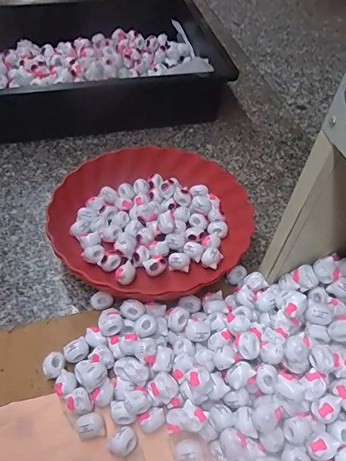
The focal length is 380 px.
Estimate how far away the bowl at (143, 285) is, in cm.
48.1
